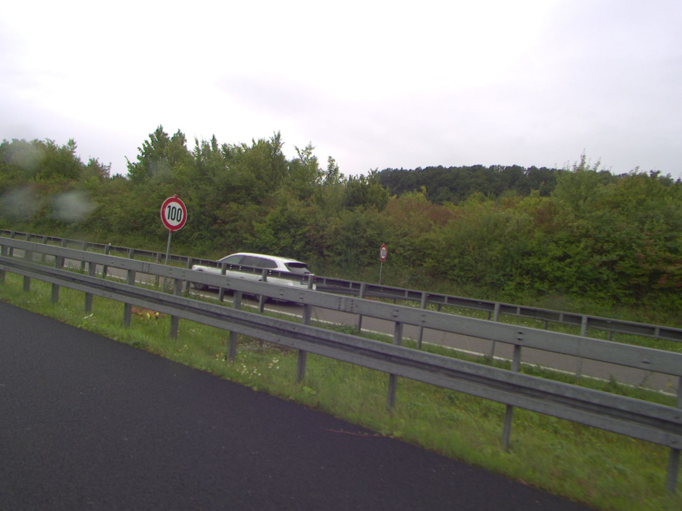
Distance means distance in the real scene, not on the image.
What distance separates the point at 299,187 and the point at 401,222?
10061mm

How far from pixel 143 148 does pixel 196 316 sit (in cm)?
4367

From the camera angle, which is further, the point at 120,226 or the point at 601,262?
the point at 120,226

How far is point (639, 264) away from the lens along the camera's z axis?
1777cm

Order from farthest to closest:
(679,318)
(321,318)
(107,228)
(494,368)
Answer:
1. (107,228)
2. (679,318)
3. (321,318)
4. (494,368)

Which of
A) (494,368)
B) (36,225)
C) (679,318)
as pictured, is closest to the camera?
(494,368)

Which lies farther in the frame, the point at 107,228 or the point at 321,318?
the point at 107,228

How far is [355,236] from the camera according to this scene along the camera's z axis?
968 inches

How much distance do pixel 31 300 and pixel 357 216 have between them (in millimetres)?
18390

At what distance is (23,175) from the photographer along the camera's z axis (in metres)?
51.6

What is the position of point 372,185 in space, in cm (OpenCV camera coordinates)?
(208, -447, 2838)

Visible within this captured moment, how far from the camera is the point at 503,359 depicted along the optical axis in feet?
27.9

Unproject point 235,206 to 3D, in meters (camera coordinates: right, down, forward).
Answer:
(-7.62, -3.42, 30.18)

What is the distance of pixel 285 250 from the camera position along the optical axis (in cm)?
2724

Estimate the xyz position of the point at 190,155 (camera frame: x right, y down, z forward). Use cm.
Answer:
(-1258, -808, 3502)

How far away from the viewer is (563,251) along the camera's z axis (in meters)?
19.3

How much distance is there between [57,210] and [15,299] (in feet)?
138

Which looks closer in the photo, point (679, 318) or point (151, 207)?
point (679, 318)

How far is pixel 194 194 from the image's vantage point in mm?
31791

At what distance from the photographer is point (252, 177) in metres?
31.4

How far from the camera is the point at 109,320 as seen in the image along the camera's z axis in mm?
7915

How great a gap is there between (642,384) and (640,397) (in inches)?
10.4

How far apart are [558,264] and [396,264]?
8.06 meters
